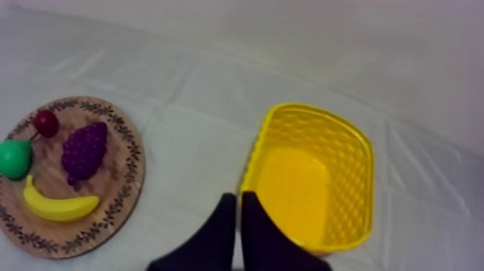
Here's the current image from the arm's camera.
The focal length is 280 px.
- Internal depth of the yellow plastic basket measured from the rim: 4 inches
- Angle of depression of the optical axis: 55 deg
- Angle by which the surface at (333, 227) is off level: 68 deg
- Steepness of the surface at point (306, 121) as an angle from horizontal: 85 deg
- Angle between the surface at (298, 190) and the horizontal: 1 deg
